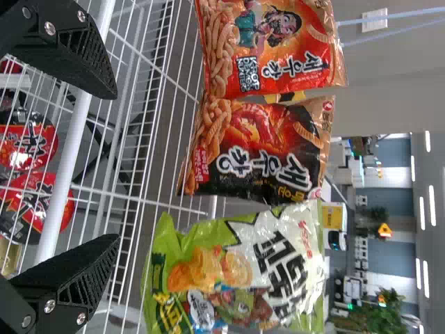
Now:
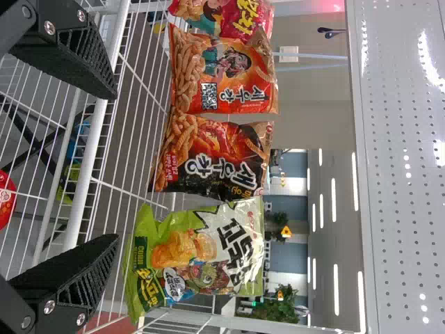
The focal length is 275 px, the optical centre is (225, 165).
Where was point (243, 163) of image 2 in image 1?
[290, 156]
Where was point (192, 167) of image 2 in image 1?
[225, 164]
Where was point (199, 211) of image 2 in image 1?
[232, 220]
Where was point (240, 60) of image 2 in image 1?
[287, 21]
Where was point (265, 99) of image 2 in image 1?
[324, 68]
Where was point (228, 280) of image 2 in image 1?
[271, 312]
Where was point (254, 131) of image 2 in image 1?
[306, 112]
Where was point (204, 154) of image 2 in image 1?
[238, 146]
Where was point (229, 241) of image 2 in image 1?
[270, 262]
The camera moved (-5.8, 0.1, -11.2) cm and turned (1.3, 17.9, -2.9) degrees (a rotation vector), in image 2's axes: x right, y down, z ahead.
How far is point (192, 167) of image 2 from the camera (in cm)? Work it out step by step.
Same point in image 1: (225, 164)
Lens distortion: small
Without the rotation = (225, 164) rotated by (-1.3, -17.9, 2.9) degrees = (136, 168)
Disparity in x = 136 - 192 = -56 px
Pixels from centre = 136 - 225 = -89 px
Depth = (focal length * move right - pixels from centre * move ahead) / disparity = (275 * (-5.8) - (-89) * (-11.2)) / (-56) = (-1595 - 996.8) / (-56) = -2591.8 / (-56) = 46.3 cm
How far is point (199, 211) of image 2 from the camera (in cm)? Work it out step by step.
Same point in image 1: (232, 220)
Lens distortion: small
Without the rotation = (232, 220) rotated by (-1.3, -17.9, 2.9) degrees = (141, 227)
Disparity in x = 141 - 199 = -58 px
Pixels from centre = 141 - 225 = -84 px
Depth = (focal length * move right - pixels from centre * move ahead) / disparity = (275 * (-5.8) - (-84) * (-11.2)) / (-58) = (-1595 - 940.8) / (-58) = -2535.8 / (-58) = 43.7 cm
